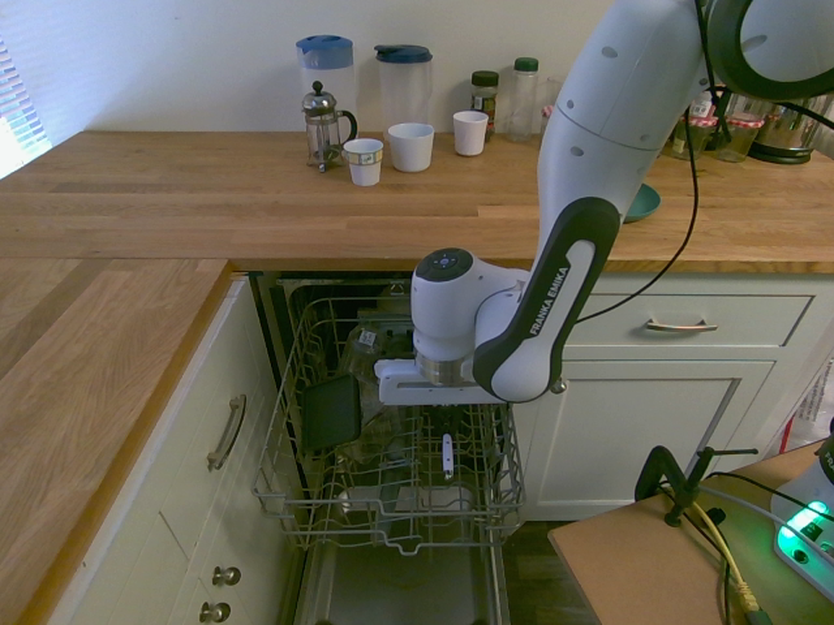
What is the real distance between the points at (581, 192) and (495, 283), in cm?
17.3
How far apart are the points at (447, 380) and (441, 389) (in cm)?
5.6
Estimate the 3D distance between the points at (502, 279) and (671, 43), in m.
0.29
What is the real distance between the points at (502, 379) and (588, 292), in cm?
13.4
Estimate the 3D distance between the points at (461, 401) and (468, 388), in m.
0.03
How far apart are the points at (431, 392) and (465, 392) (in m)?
0.05
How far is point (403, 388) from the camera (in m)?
0.75
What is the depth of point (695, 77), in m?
0.45
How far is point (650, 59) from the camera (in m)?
0.43
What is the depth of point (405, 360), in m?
0.73
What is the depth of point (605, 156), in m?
0.48
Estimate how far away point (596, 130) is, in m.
0.47
